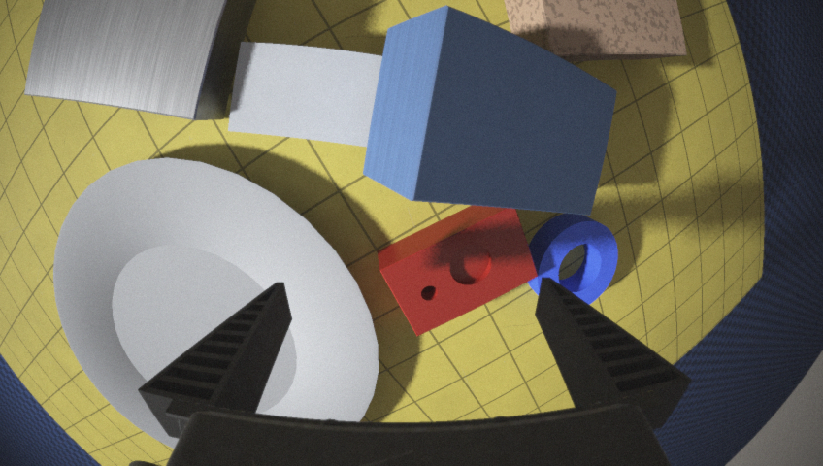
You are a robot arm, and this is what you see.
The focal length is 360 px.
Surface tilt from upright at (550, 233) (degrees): 0
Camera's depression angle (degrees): 70
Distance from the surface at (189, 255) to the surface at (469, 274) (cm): 16
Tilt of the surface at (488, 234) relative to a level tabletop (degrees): 0
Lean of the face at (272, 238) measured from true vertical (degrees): 81
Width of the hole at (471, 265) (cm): 2
